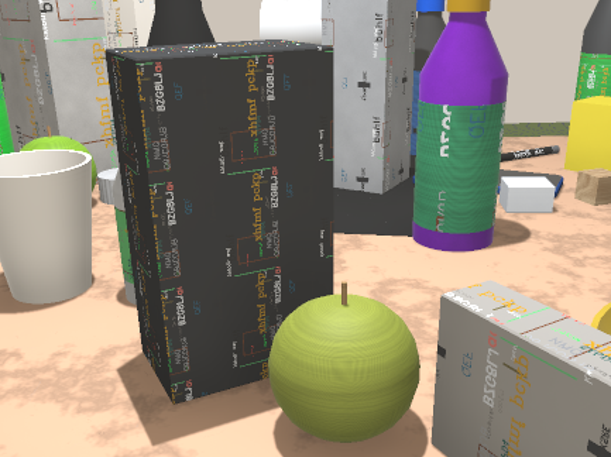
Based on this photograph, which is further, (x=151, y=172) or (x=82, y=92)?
(x=82, y=92)

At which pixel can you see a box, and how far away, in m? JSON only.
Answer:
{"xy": [223, 199], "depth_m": 0.304}

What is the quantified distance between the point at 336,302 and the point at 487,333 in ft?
0.22

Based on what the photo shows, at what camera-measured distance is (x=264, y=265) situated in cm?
32.5

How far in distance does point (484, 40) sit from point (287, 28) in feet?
0.83

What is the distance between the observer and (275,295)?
13.10 inches

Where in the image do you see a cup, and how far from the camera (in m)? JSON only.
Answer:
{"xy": [38, 220], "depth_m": 0.411}

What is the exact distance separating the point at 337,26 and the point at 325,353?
0.43 metres

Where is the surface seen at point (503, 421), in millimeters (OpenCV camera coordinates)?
(75, 73, 249)

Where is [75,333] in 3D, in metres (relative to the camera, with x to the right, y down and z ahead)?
(-0.138, 0.063, 0.396)

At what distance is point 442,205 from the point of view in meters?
0.50

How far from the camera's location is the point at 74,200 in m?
0.42

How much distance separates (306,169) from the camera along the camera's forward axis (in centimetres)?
32.0

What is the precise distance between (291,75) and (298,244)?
82mm

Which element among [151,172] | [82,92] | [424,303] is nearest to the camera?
[151,172]

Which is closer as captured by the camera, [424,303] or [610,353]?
[610,353]

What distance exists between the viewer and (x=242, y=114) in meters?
0.30

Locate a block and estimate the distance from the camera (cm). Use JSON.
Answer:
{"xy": [599, 133], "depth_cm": 69.9}

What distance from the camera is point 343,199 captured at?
2.111 feet

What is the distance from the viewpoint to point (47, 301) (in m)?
0.44
